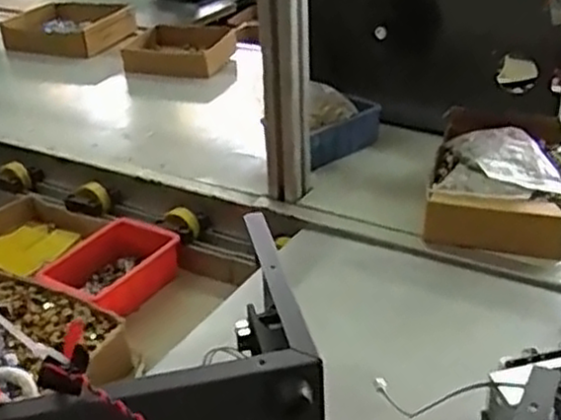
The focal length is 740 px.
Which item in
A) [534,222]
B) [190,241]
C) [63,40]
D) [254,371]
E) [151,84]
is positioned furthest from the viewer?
[63,40]

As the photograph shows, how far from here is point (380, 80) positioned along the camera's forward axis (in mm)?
1057

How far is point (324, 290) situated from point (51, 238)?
413mm

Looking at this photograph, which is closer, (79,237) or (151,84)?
(79,237)

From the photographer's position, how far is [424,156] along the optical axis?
91.9cm

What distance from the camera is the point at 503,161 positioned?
78.0 centimetres

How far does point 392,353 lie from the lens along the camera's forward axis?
640mm

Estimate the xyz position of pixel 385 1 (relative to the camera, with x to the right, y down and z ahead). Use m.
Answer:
(0.141, -0.280, 0.990)

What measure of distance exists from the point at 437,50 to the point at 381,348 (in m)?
0.521

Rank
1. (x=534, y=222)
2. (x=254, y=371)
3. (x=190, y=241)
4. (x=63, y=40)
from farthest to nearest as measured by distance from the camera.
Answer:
(x=63, y=40) → (x=190, y=241) → (x=534, y=222) → (x=254, y=371)

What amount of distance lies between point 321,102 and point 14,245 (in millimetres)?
442

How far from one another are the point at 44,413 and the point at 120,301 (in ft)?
1.341

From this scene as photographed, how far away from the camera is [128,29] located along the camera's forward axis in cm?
144.8

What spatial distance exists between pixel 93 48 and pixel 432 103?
0.722 m

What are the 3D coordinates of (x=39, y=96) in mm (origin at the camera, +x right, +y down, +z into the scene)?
(-452, -213, 1370)

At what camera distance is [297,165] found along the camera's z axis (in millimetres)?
860

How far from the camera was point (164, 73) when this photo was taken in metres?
1.295

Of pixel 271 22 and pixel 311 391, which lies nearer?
pixel 311 391

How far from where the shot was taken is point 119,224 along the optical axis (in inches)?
35.07

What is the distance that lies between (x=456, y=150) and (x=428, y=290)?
209 millimetres

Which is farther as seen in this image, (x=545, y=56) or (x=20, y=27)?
(x=20, y=27)

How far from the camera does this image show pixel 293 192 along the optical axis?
0.865 metres

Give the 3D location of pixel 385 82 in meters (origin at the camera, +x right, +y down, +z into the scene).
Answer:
(0.151, -0.183, 1.057)
